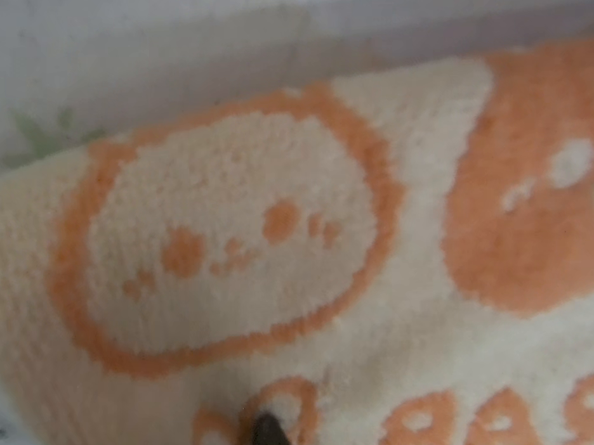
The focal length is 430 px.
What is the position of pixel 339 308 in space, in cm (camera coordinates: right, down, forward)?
(0.6, 1.3, 7.7)

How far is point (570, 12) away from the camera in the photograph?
0.280 ft

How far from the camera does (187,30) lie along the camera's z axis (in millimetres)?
65

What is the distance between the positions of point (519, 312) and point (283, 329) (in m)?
0.043

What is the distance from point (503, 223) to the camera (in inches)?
3.08

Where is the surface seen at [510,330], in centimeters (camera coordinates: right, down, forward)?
(3.7, 1.8, 9.2)

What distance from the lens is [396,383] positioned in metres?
0.090

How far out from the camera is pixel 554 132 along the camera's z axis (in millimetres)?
74

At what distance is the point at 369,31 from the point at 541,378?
7.5 cm

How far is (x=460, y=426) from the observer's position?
102mm

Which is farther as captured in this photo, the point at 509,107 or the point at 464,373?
the point at 464,373

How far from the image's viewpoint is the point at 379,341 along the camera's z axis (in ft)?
0.273

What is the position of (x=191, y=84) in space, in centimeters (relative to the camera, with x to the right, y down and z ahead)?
(-1.8, -2.2, 6.9)

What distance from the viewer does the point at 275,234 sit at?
66 mm

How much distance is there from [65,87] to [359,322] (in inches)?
2.46

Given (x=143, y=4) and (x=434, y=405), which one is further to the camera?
(x=434, y=405)

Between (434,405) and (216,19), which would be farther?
(434,405)

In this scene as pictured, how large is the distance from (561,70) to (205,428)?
7.7cm

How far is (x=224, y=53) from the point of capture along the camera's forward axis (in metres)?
0.069

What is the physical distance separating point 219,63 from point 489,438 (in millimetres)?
93

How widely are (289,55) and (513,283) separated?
0.052 metres
